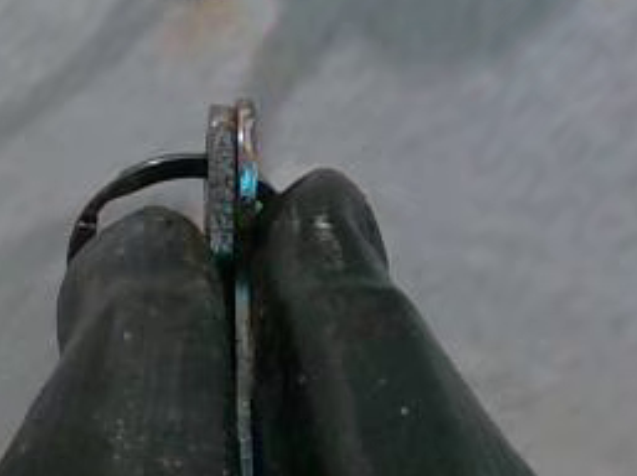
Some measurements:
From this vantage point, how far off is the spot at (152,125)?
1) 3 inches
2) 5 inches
2) 5 inches
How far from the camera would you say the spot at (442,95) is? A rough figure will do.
4 inches
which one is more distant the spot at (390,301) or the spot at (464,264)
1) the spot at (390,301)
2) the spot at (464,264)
2) the spot at (464,264)
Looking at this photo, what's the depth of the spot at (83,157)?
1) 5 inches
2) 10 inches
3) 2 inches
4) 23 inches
1) 5 inches
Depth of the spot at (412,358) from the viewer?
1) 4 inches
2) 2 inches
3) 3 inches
3) 3 inches
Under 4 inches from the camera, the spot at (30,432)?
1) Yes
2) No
1) Yes
